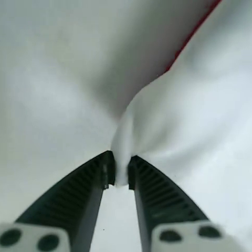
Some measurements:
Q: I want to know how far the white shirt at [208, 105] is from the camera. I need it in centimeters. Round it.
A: The white shirt at [208, 105] is at a depth of 14 centimeters.
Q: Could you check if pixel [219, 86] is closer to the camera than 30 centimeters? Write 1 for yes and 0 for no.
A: 1
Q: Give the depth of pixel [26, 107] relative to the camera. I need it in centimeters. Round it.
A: Pixel [26, 107] sits 16 centimeters from the camera.
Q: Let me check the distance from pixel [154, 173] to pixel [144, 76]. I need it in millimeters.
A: From pixel [154, 173] to pixel [144, 76] it is 59 millimeters.
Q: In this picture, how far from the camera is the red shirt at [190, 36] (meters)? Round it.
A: The distance between the lens and the red shirt at [190, 36] is 0.13 meters.
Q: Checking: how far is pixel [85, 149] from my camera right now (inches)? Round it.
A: Pixel [85, 149] is at a depth of 7 inches.
